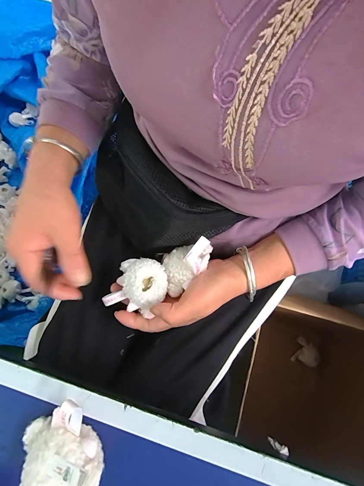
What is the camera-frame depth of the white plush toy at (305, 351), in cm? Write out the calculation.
Edges: (293, 354), (319, 363)
Physical span parallel to the image plane ≈ 7.9 cm
Span in pixels = sqrt((319 - 293)^2 + (363 - 354)^2) = 28 px
Focal length ≈ 250 px
Depth = focal length * physical span / span in pixels = 250 * 7.9 / 28 = 70.5 cm
